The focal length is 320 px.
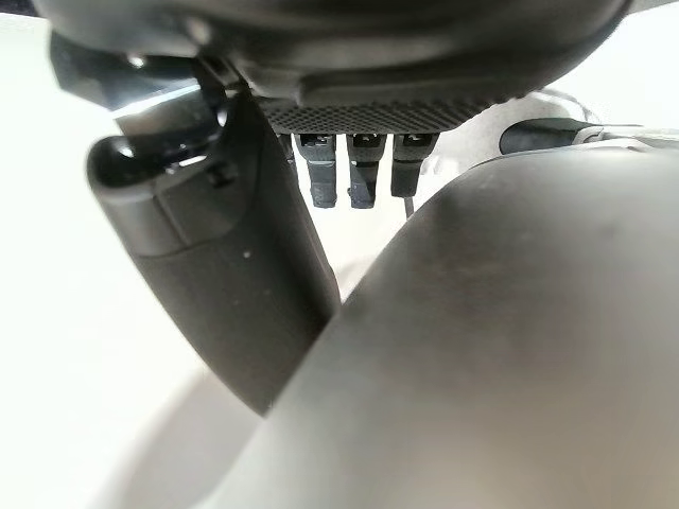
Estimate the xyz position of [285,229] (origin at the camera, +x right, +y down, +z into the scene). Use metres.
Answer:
(-0.010, -0.007, 0.063)

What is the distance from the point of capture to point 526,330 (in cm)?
6.1

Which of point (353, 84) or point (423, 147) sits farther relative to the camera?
point (423, 147)

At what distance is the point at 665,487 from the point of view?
4.1 cm

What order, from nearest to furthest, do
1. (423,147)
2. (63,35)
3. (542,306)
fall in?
1. (63,35)
2. (542,306)
3. (423,147)

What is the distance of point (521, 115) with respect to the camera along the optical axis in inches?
23.36

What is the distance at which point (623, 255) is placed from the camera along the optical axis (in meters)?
0.073

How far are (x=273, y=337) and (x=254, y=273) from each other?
17 mm

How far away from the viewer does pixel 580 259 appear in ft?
0.241

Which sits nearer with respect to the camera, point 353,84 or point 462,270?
point 353,84

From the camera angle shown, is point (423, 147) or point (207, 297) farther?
point (423, 147)

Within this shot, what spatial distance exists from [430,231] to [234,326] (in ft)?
0.207

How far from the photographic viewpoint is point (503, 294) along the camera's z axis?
0.228 ft

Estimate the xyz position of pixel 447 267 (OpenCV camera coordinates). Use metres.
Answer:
(0.028, 0.001, 0.081)

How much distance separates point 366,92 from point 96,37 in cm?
4.2

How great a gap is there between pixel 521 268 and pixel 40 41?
12.13 inches

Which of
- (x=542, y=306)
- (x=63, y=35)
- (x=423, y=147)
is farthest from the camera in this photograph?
(x=423, y=147)

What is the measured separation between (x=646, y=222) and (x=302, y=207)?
0.285 feet

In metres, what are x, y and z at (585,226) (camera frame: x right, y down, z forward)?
(0.063, -0.010, 0.082)

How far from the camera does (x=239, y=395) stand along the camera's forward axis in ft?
0.262

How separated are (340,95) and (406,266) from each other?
46mm

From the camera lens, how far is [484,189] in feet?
0.353

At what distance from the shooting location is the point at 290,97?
0.061 metres
